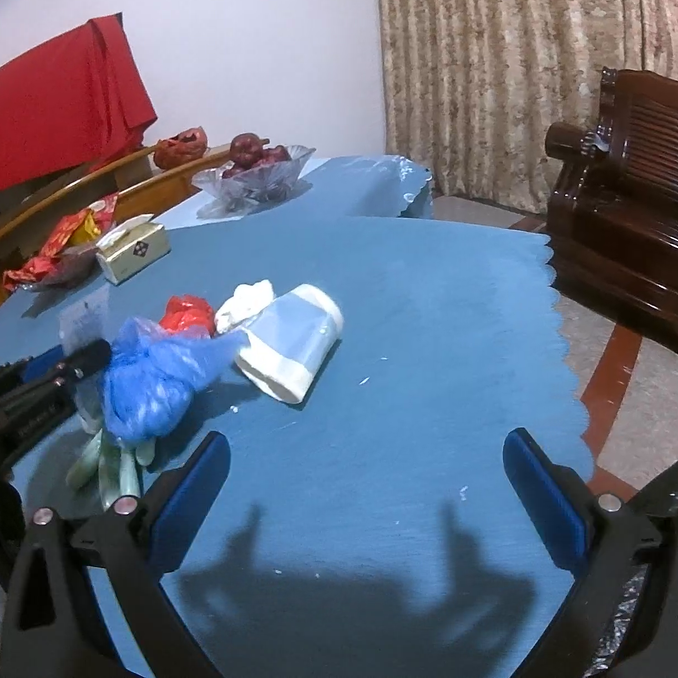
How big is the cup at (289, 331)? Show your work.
True size ~ 8.4 cm
Edge pixels: (258, 387), (315, 287)
Size in pixels = sqrt((315 - 258)**2 + (387 - 287)**2) = 115 px
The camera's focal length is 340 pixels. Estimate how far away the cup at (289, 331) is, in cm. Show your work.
Depth = focal length * true size / size in pixels = 340 * 8.4 / 115 = 24.8 cm
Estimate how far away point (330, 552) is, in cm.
14.8
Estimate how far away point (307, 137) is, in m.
1.82
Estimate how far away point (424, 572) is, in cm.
13.5
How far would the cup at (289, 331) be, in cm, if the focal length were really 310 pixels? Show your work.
Depth = focal length * true size / size in pixels = 310 * 8.4 / 115 = 22.6 cm
